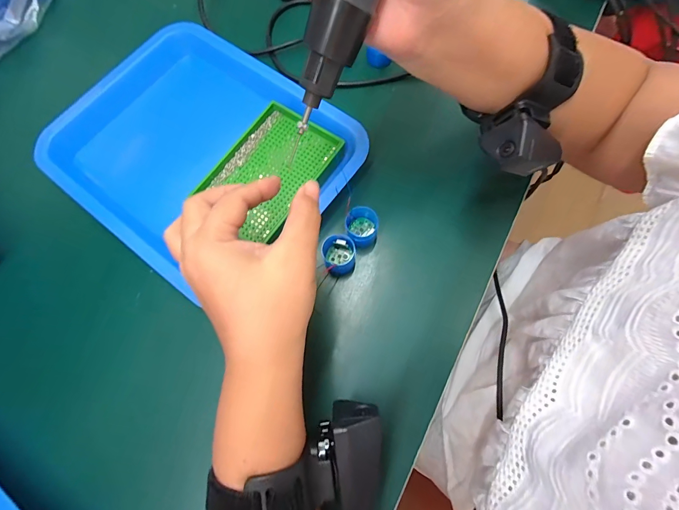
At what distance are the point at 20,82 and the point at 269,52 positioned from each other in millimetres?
322

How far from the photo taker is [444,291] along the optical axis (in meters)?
0.383

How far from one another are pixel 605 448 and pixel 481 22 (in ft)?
0.777

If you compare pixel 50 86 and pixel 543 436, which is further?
pixel 50 86

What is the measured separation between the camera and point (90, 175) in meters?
0.348

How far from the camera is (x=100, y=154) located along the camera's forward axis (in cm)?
36.1

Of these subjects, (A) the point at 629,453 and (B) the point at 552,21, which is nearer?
(A) the point at 629,453

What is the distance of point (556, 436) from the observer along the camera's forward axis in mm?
203

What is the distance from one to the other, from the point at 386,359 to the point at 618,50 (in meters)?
0.323

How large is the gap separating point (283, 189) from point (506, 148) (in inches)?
7.58

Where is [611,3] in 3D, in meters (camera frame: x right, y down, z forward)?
(0.322, -0.297, 0.406)

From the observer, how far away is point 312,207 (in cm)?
21.1

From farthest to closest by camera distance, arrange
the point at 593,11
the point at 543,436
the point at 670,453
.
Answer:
the point at 593,11, the point at 543,436, the point at 670,453

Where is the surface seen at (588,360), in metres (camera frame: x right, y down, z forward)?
(0.159, 0.067, 0.219)

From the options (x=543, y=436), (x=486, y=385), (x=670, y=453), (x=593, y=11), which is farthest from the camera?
(x=593, y=11)

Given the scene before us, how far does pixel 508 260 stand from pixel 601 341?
24.0 cm

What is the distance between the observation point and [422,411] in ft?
1.109

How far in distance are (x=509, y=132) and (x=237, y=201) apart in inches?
7.22

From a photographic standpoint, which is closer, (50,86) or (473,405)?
(473,405)

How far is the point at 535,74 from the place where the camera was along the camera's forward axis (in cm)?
22.5

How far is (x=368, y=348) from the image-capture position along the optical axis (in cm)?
34.9

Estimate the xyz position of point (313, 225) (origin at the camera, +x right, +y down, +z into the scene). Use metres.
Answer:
(-0.016, -0.017, 0.203)

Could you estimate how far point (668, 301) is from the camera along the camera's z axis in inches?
7.48
